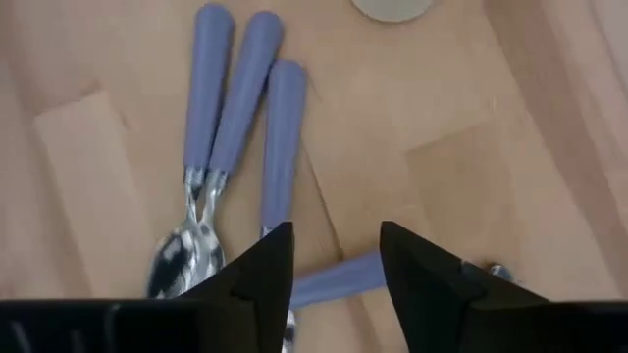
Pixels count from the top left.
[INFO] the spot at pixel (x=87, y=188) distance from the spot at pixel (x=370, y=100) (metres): 0.157
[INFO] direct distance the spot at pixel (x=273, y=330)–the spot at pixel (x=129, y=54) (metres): 0.166
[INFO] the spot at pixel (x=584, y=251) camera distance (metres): 0.158
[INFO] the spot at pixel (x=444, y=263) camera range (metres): 0.075
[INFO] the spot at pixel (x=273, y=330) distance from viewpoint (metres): 0.073
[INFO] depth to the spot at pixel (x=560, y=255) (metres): 0.159
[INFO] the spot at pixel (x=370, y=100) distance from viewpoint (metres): 0.163
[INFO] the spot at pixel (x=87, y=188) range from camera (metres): 0.169
